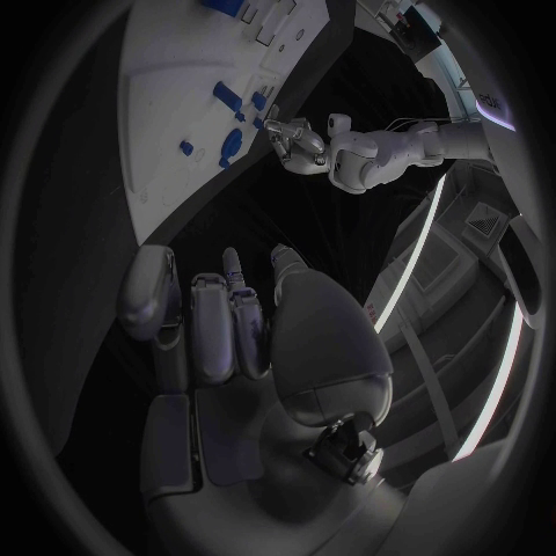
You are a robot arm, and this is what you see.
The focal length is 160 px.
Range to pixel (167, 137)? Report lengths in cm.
12
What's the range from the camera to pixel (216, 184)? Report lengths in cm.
38
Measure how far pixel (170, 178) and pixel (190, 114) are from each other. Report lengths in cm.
9
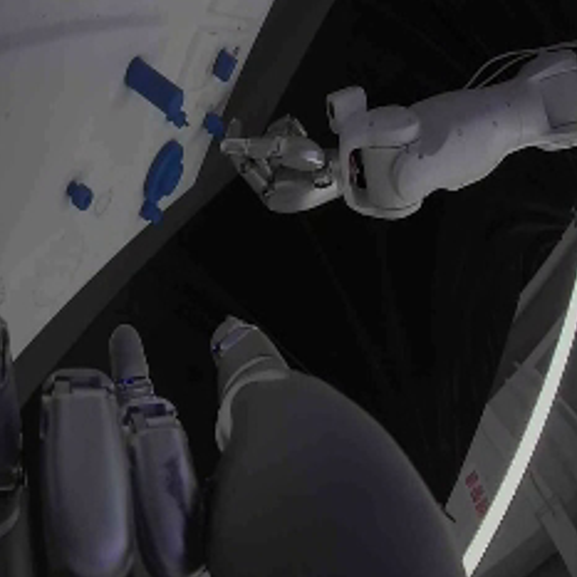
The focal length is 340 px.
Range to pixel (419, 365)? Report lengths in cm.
97
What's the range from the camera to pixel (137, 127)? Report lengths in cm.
23
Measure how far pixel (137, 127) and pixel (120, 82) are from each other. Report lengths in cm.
5
